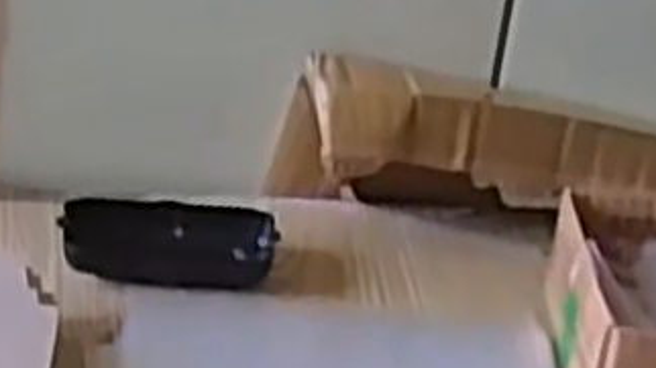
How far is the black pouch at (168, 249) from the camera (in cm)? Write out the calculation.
Edges: (57, 223), (279, 239)
True span ≈ 11.7 cm
Span in pixels = √((279 - 57)² + (239 - 223)²) = 223 px
Focal length ≈ 1480 px
Distance = focal length · true span / span in pixels = 1480 · 11.7 / 223 = 77.7 cm
